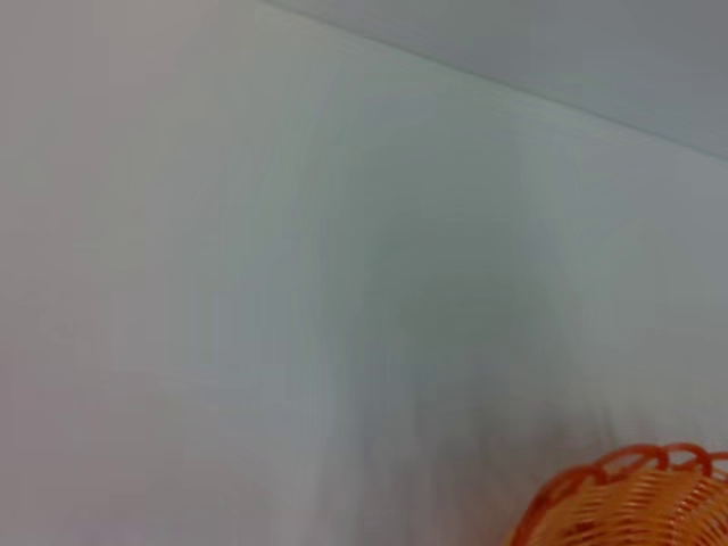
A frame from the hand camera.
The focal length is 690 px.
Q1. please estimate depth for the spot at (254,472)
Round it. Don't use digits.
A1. Twenty-three centimetres

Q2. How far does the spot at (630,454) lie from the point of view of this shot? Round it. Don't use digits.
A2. Thirty-one centimetres

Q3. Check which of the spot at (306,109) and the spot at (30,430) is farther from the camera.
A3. The spot at (306,109)

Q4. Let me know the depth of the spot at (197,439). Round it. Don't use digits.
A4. Twenty-two centimetres

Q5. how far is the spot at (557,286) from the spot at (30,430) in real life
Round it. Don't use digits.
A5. Twenty-four centimetres

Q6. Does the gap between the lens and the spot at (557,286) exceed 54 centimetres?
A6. No

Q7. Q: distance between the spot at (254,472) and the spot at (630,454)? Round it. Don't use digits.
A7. Seventeen centimetres

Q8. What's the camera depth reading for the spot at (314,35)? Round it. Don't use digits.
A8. Thirty-three centimetres

